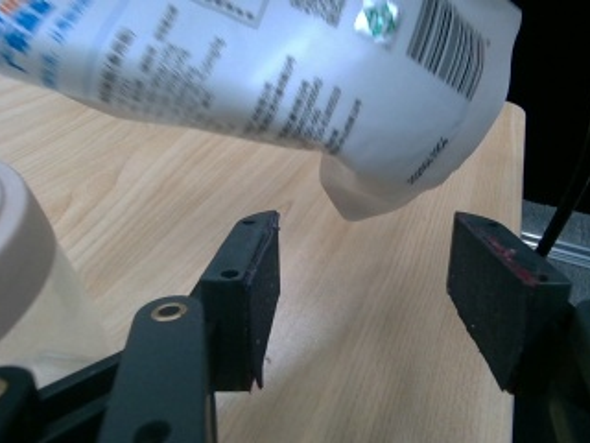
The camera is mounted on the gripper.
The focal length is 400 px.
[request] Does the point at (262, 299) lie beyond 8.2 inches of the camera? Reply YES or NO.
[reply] NO
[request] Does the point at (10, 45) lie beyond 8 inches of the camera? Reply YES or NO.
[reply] NO
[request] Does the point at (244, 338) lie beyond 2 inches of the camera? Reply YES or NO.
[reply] YES
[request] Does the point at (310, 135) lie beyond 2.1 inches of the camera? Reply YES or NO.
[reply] YES
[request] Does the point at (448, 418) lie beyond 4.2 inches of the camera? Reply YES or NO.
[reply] YES
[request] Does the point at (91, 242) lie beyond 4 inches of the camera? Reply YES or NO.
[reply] YES
